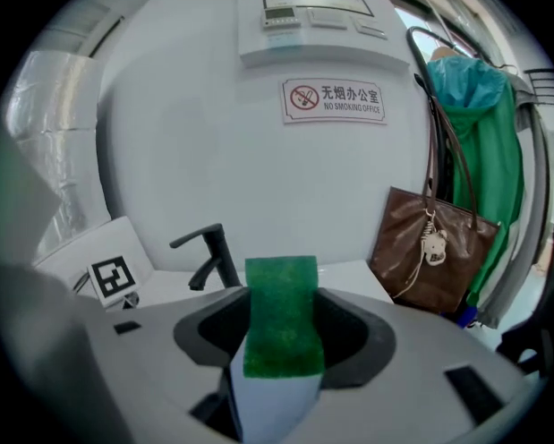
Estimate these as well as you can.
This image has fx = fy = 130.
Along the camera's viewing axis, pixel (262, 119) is 26 cm out.
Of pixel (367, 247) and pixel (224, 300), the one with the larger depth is pixel (367, 247).
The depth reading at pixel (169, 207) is 35 cm.
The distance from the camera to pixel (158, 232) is 38 cm.
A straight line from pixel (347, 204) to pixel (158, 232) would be 58 cm long.
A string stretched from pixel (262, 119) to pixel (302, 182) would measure 17 cm.
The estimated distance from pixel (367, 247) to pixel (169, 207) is 60 cm.
